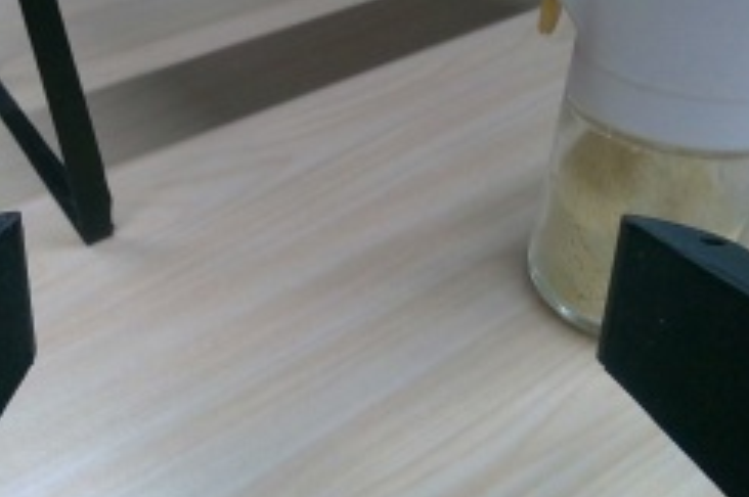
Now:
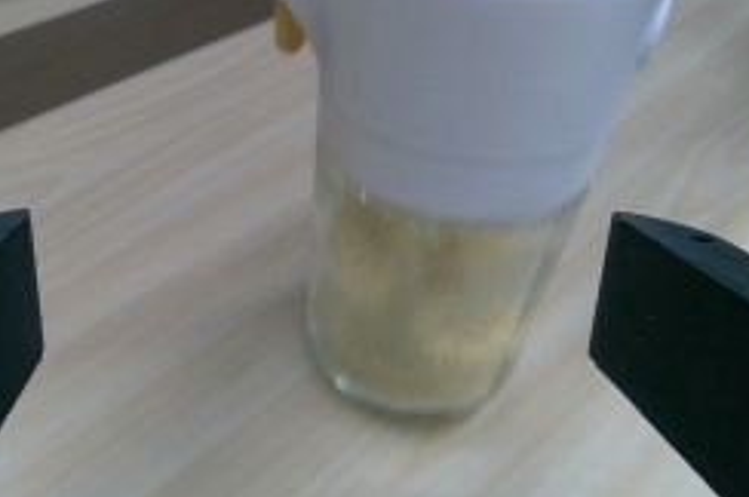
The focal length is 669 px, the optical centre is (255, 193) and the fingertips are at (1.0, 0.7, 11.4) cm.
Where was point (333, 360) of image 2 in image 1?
[558, 290]
